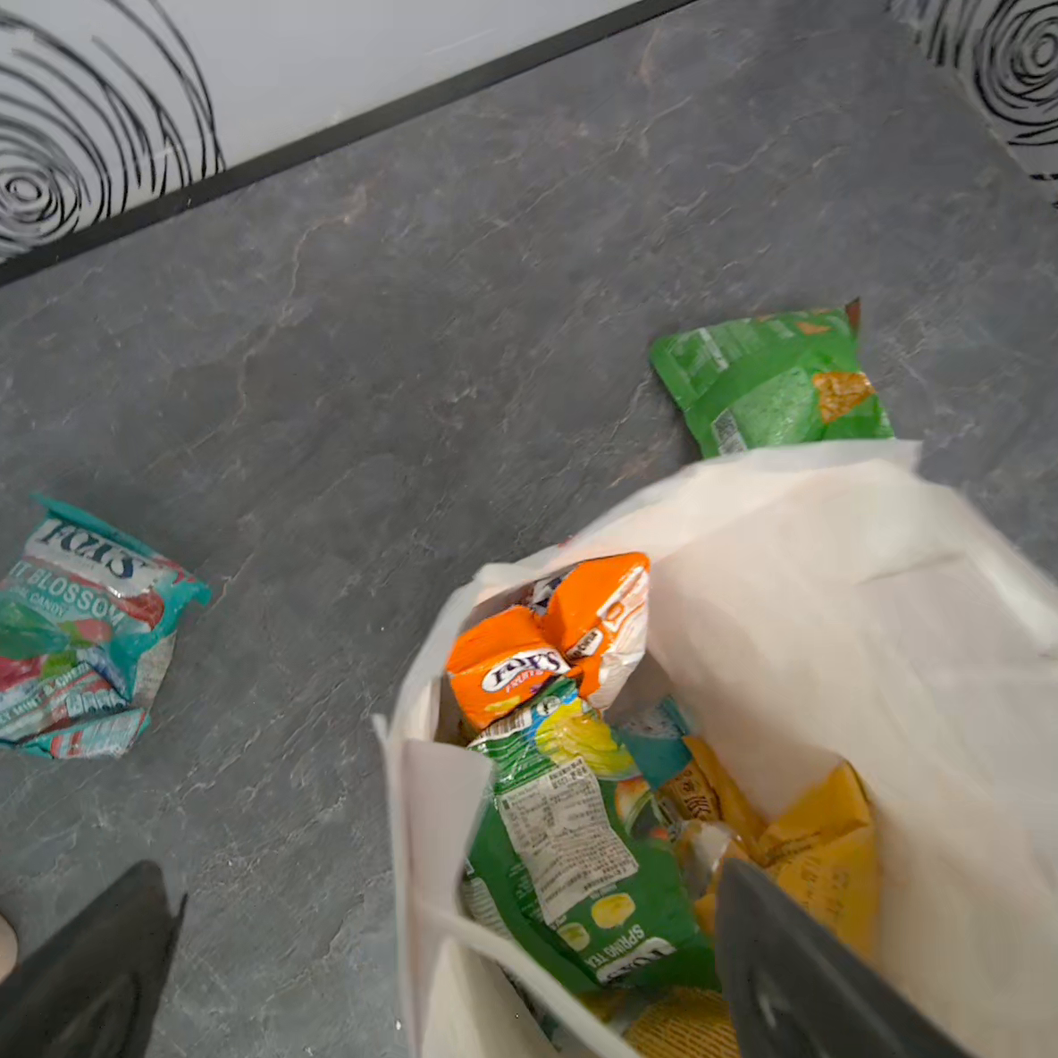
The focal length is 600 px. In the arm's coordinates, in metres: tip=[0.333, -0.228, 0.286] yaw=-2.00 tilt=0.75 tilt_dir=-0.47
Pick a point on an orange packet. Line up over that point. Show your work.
Orange packet: at (507, 660)
Where the gripper would land: (439, 844)
Offset right in the picture: about 0.033 m
Offset up in the picture: about 0.048 m
Picture right, in the arm's axes = (cos(yaw), sin(yaw)) = (cos(-2.00), sin(-2.00)) = (-0.416, -0.909)
Picture up, in the arm's axes = (-sin(yaw), cos(yaw)) = (0.909, -0.416)
Move = offset right * picture right + offset up * picture up = 0.033 * (-0.416, -0.909) + 0.048 * (0.909, -0.416) = (0.030, -0.050) m
New position = tip + move = (0.333, -0.228) + (0.030, -0.050) = (0.363, -0.278) m
Length of the move = sqrt(0.030^2 + (-0.050)^2) = 0.058 m
Lined up to begin with (within 0.02 m)? 0.058 >= 0.02, so no
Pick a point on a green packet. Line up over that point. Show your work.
Green packet: at (763, 377)
Where the gripper would land: (439, 844)
Offset right in the picture: about 0.207 m
Offset up in the picture: about 0.217 m
Picture right, in the arm's axes = (cos(yaw), sin(yaw)) = (cos(-2.00), sin(-2.00)) = (-0.416, -0.909)
Picture up, in the arm's axes = (-sin(yaw), cos(yaw)) = (0.909, -0.416)
Move = offset right * picture right + offset up * picture up = 0.207 * (-0.416, -0.909) + 0.217 * (0.909, -0.416) = (0.111, -0.278) m
New position = tip + move = (0.333, -0.228) + (0.111, -0.278) = (0.444, -0.506) m
Length of the move = sqrt(0.111^2 + (-0.278)^2) = 0.299 m
Lined up to begin with (within 0.02 m)? 0.299 >= 0.02, so no
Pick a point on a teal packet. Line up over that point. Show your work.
Teal packet: at (71, 638)
Where the gripper would land: (439, 844)
Offset right in the picture: about -0.193 m
Offset up in the picture: about 0.067 m
Picture right, in the arm's axes = (cos(yaw), sin(yaw)) = (cos(-2.00), sin(-2.00)) = (-0.416, -0.909)
Picture up, in the arm's axes = (-sin(yaw), cos(yaw)) = (0.909, -0.416)
Move = offset right * picture right + offset up * picture up = -0.193 * (-0.416, -0.909) + 0.067 * (0.909, -0.416) = (0.141, 0.148) m
New position = tip + move = (0.333, -0.228) + (0.141, 0.148) = (0.474, -0.080) m
Length of the move = sqrt(0.141^2 + 0.148^2) = 0.204 m
Lined up to begin with (within 0.02 m)? 0.204 >= 0.02, so no
